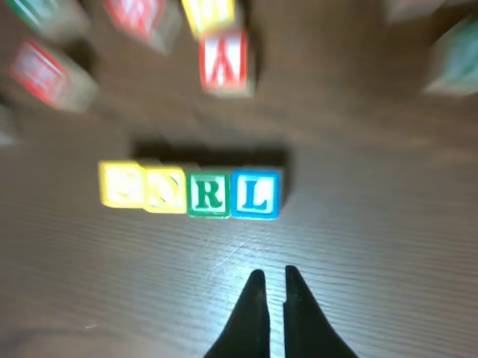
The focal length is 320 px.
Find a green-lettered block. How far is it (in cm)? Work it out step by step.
Pixel: (207, 183)
Edge pixels: (208, 172), (208, 217)
Apparent size = 217 − 172 = 45 px
Physical size ≈ 3.0 cm
Depth = focal length × physical size ÷ apparent size = 320 × 3.0 ÷ 45 = 21.3 cm
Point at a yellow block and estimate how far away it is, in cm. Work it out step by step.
Pixel: (165, 182)
Edge pixels: (165, 166), (165, 213)
Apparent size = 213 − 166 = 47 px
Physical size ≈ 3.2 cm
Depth = focal length × physical size ÷ apparent size = 320 × 3.2 ÷ 47 = 21.8 cm
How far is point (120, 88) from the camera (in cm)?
25.3
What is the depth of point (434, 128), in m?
0.216
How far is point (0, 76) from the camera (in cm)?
27.1
